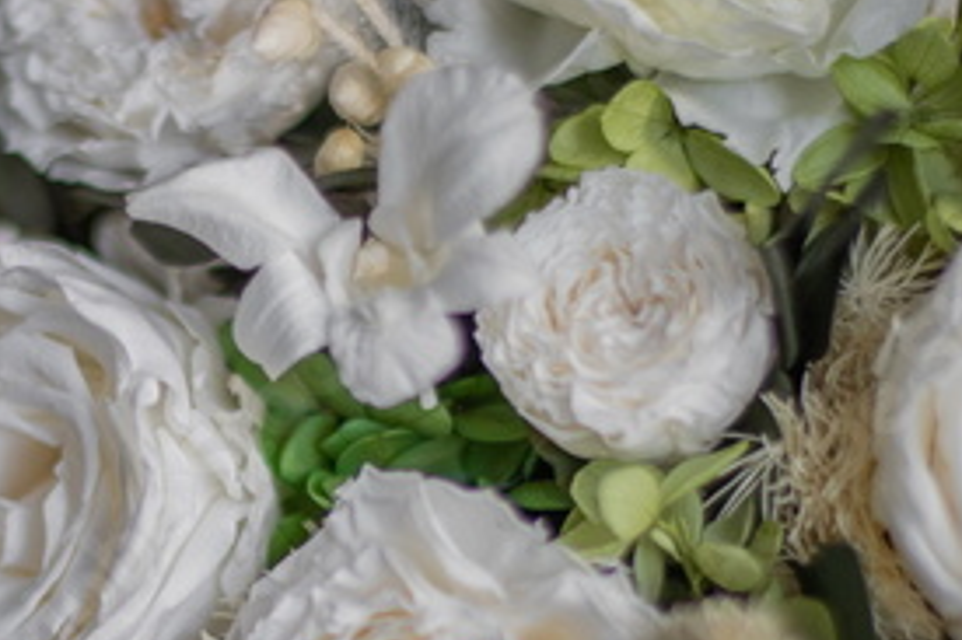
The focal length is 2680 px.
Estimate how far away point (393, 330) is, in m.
0.281
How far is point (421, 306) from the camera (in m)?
0.281
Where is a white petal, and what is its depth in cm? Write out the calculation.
Pixel: (239, 208)
Edges: (127, 201), (337, 215)
Apparent span = sqrt((337 - 127)**2 + (215 - 201)**2) = 210 px
Actual span ~ 2.3 cm
Distance from the camera = focal length * actual span / apparent span = 2680 * 2.3 / 210 = 29.4 cm
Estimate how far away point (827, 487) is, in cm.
28.6
